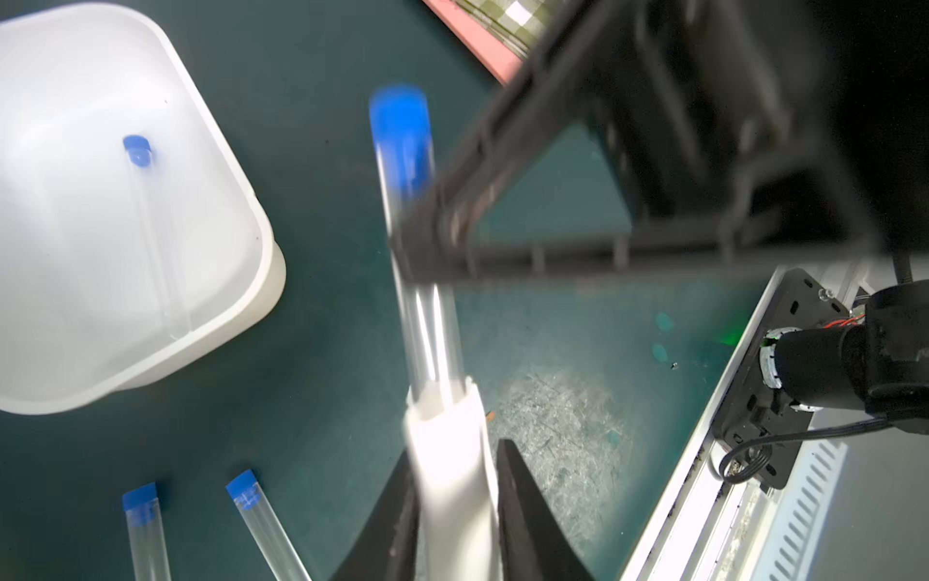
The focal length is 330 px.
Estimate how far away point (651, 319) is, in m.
0.303
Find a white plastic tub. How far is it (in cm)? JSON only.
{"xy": [95, 83], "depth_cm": 25.9}
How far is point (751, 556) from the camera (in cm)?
26.4
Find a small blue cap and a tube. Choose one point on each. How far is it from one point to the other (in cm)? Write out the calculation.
Small blue cap: at (398, 110), depth ≈ 7.9 cm
Tube: at (140, 501), depth ≈ 21.1 cm
Gap in the image plane ≈ 25.8 cm
Depth gap = 21.1 − 7.9 = 13.2 cm
Total distance = √(gap in the image plane² + depth gap²) = √(25.8² + 13.2²) = 29.0 cm
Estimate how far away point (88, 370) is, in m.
0.223
